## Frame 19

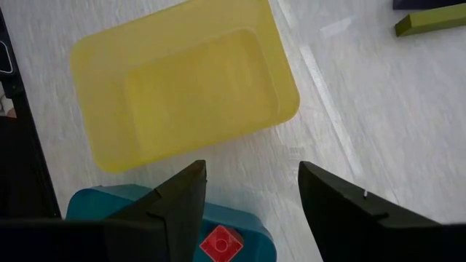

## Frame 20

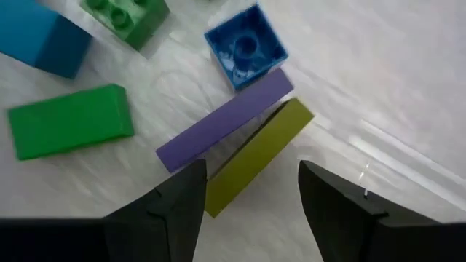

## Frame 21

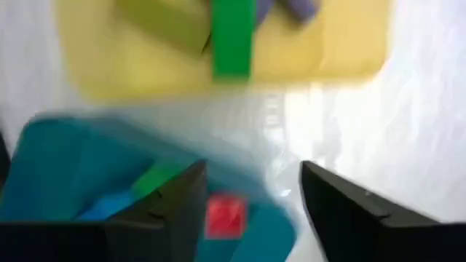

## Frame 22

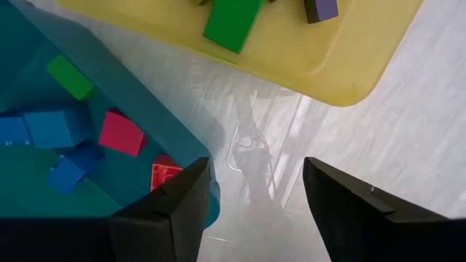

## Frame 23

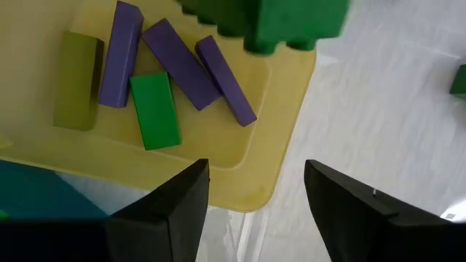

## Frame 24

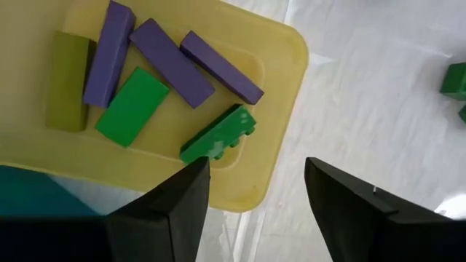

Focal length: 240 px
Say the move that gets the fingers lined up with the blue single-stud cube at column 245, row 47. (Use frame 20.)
Left: 4 millimetres, up: 54 millimetres.
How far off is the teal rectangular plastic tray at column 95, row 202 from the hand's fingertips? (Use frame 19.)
Around 186 millimetres.
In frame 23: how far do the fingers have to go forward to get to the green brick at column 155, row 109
Around 87 millimetres.
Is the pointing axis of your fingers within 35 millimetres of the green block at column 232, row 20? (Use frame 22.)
No.
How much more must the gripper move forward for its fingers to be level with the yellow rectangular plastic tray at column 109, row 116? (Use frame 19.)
Around 174 millimetres.
